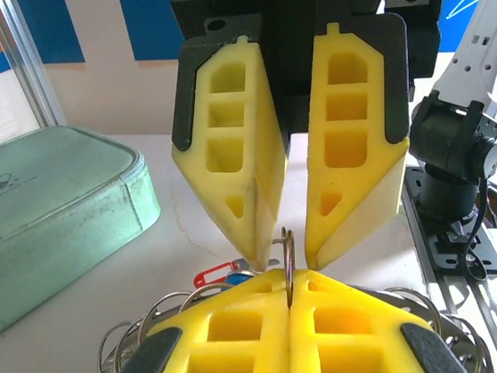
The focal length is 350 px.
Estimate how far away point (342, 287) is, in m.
0.080
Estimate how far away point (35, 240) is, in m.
0.333
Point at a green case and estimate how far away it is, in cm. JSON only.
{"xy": [77, 197], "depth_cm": 37.0}
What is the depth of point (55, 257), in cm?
35.2
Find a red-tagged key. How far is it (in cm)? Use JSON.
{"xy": [216, 274], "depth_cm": 37.6}
